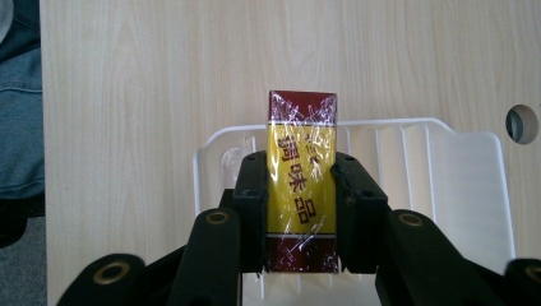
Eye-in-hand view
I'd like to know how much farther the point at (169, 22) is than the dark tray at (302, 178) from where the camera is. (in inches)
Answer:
Not in frame.
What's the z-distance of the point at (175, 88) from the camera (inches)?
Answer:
Roughly 10.3 in.
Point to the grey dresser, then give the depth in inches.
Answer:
Can't see any grey dresser.
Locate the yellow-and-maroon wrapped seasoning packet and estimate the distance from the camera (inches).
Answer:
(301, 191), 3.6 in
